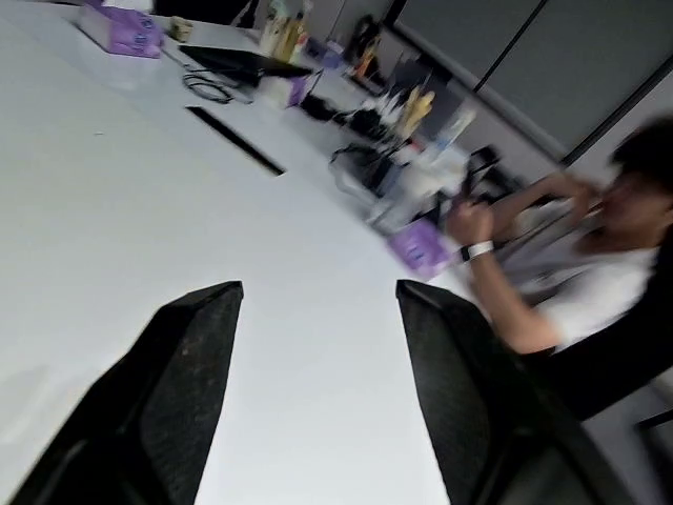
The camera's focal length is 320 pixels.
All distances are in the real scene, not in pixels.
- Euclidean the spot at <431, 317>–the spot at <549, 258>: 90.9 cm.
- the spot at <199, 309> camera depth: 7.3 cm.
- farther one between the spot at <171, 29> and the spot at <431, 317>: The spot at <171, 29>.
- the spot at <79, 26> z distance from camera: 58.3 cm.
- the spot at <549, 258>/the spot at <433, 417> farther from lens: The spot at <549, 258>.
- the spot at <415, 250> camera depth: 62.1 cm.
